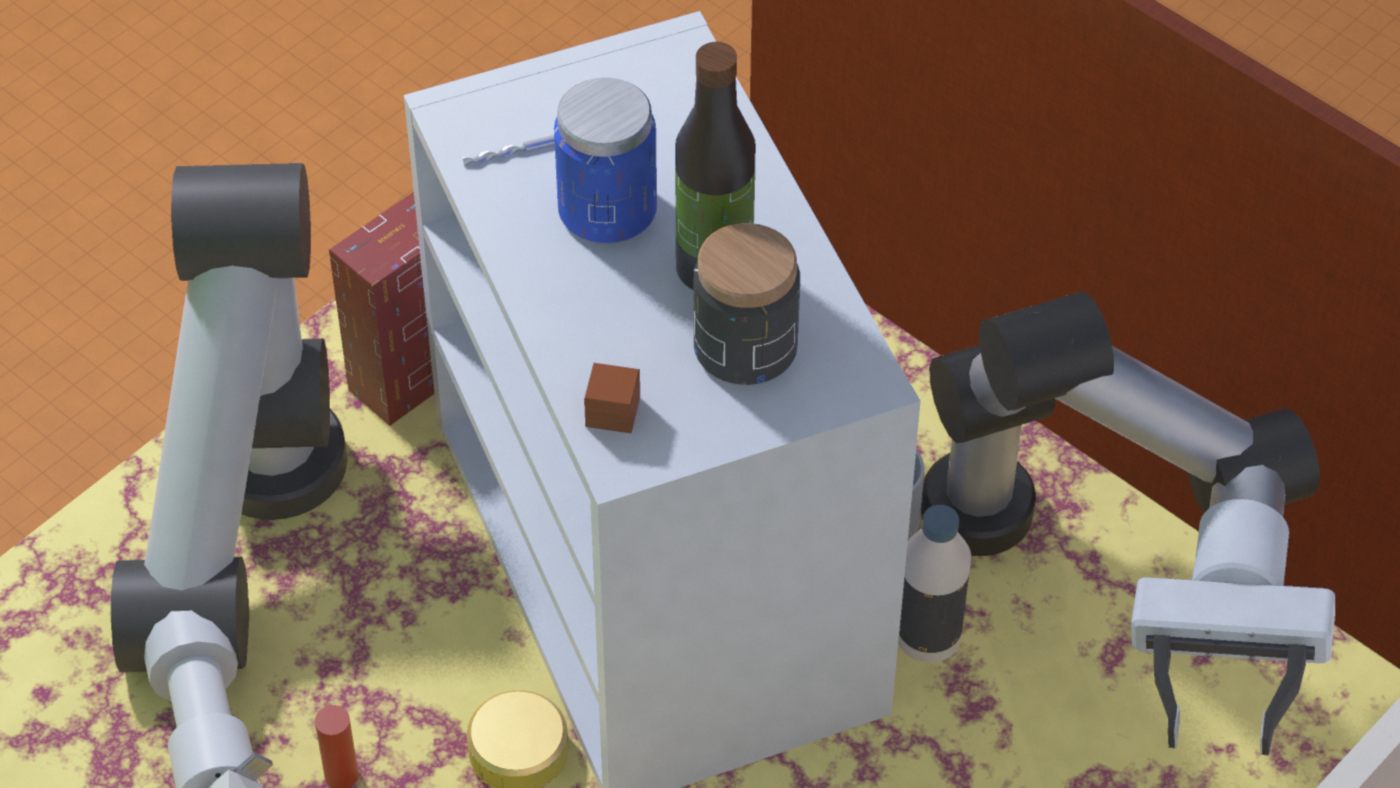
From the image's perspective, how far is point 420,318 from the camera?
2817 millimetres

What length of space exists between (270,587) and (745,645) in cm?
49.1

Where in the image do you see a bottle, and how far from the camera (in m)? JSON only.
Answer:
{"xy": [712, 159], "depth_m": 2.303}

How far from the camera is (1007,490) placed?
2.768 m

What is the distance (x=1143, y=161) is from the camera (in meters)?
3.007

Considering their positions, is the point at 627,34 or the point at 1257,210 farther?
the point at 1257,210

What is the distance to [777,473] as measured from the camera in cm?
235.3

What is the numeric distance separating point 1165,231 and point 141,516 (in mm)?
1017

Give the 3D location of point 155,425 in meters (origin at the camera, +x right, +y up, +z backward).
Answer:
(-0.655, -0.038, -3.776)

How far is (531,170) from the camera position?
8.193 ft

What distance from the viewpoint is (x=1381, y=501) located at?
306.6cm

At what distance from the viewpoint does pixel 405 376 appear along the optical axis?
9.371ft

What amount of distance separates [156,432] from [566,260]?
144.7 centimetres

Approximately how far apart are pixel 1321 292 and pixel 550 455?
2.756 feet

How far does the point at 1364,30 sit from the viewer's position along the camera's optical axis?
4.193m

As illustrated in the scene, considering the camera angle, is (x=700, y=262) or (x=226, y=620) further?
(x=226, y=620)

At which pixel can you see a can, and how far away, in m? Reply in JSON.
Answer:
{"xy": [517, 740], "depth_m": 2.638}

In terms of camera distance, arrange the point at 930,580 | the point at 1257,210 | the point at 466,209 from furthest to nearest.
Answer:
1. the point at 1257,210
2. the point at 930,580
3. the point at 466,209

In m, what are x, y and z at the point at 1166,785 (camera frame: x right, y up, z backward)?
(0.394, -0.331, -2.653)
